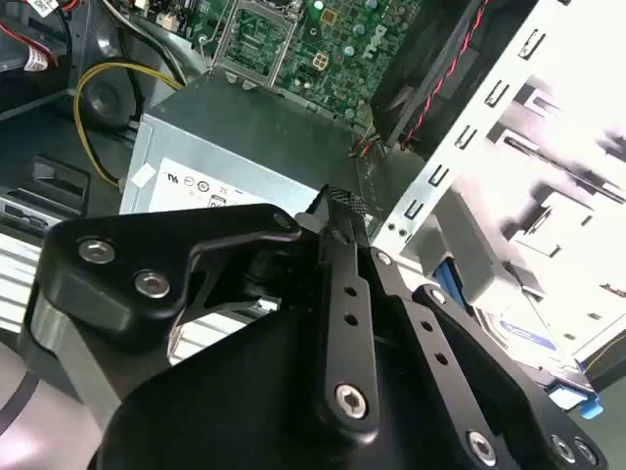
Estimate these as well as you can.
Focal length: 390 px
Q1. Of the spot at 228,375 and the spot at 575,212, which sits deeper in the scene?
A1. The spot at 575,212

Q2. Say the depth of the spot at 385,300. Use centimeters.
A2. 10.9 cm

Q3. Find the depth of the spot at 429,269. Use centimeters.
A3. 38.6 cm

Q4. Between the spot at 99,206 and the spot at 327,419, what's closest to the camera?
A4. The spot at 327,419

